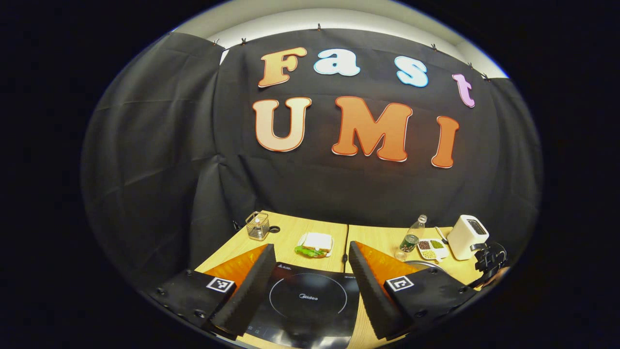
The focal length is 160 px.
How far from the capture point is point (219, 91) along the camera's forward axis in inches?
26.36

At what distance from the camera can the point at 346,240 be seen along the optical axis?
0.604 m

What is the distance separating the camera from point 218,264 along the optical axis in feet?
1.214

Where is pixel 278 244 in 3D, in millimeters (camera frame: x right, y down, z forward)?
(-122, 299, 547)

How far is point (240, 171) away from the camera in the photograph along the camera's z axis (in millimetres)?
841

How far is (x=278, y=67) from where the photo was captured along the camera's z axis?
1.978 feet

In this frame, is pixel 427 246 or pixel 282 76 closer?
pixel 427 246

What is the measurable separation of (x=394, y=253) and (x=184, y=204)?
1.002 metres

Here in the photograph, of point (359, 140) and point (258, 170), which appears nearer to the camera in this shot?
point (359, 140)

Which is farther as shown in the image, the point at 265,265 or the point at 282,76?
the point at 282,76

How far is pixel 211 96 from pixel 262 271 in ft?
3.280

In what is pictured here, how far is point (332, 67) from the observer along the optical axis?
1.806 ft

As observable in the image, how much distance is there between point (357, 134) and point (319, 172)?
0.264 m

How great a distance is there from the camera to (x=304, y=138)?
2.282 ft

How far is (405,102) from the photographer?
52.3 centimetres

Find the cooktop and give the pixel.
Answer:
(307, 301)

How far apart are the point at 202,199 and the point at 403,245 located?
3.185 feet

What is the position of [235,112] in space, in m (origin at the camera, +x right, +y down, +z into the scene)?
(-0.421, -0.414, 0.738)
